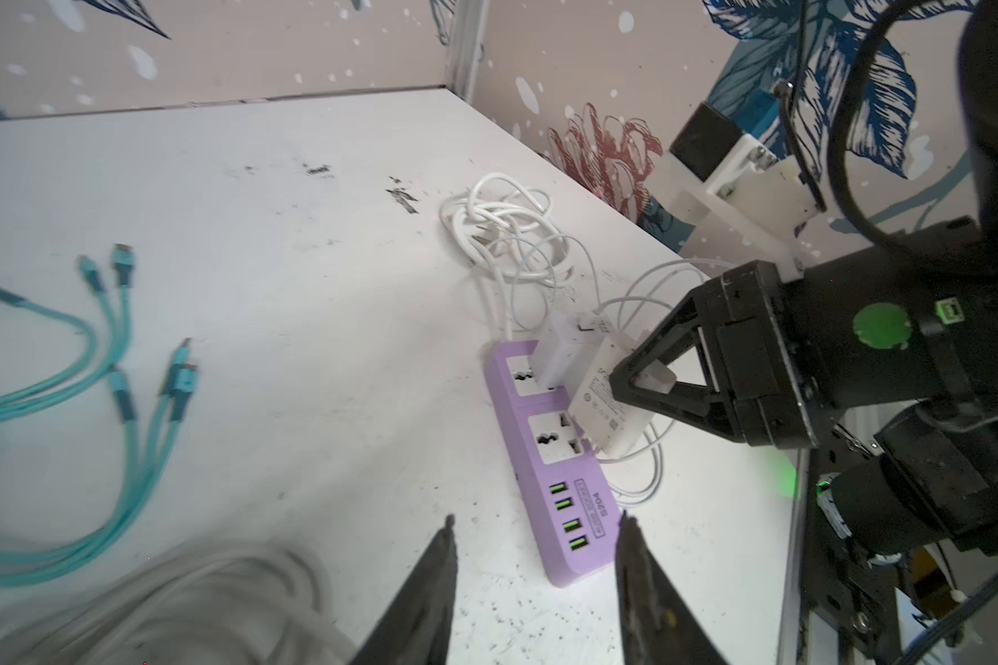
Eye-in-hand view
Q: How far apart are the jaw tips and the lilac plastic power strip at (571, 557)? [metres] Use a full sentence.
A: The gap between the jaw tips and the lilac plastic power strip at (571, 557) is about 0.151 metres.
